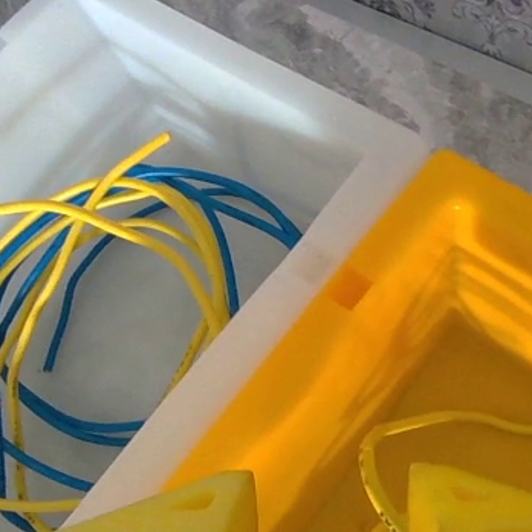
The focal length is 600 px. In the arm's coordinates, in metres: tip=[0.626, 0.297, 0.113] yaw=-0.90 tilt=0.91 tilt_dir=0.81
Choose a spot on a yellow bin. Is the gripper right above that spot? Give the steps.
Yellow bin: pixel (523, 254)
Spot straight below the gripper: (380, 523)
Error right in the image: about 0.036 m
Error up in the image: about 0.043 m
Image right, in the arm's axes = (cos(yaw), sin(yaw)) = (cos(-0.90), sin(-0.90)) = (0.622, -0.783)
Image up, in the arm's axes = (-sin(yaw), cos(yaw)) = (0.783, 0.622)
Move = error right * image right + error up * image up = 0.036 * (0.622, -0.783) + 0.043 * (0.783, 0.622) = (0.056, -0.001) m
New position = tip + move = (0.626, 0.297) + (0.056, -0.001) = (0.682, 0.296) m
Distance to move = sqrt(0.056^2 + (-0.001)^2) = 0.056 m
Lined up (within 0.02 m)? 0.056 >= 0.02, so no
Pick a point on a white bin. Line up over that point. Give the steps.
White bin: pixel (64, 40)
Spot straight below the gripper: (380, 523)
Error right in the image: about -0.075 m
Error up in the image: about 0.122 m
Image right, in the arm's axes = (cos(yaw), sin(yaw)) = (cos(-0.90), sin(-0.90)) = (0.622, -0.783)
Image up, in the arm's axes = (-sin(yaw), cos(yaw)) = (0.783, 0.622)
Move = error right * image right + error up * image up = -0.075 * (0.622, -0.783) + 0.122 * (0.783, 0.622) = (0.049, 0.135) m
New position = tip + move = (0.626, 0.297) + (0.049, 0.135) = (0.675, 0.432) m
Distance to move = sqrt(0.049^2 + 0.135^2) = 0.144 m
Lined up before moving (within 0.02 m)? 0.144 >= 0.02, so no
